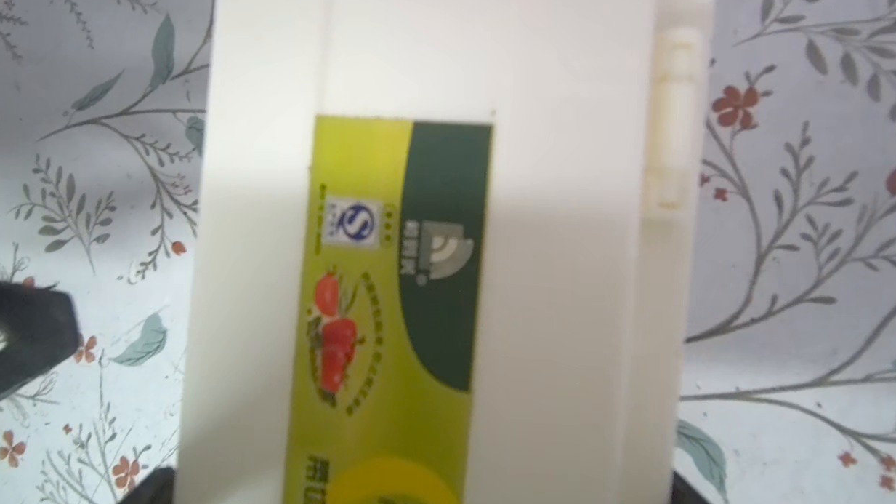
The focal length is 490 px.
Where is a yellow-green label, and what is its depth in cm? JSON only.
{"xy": [400, 177], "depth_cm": 8.1}
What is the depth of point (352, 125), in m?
0.081
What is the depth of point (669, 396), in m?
0.082
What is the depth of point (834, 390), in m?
0.142
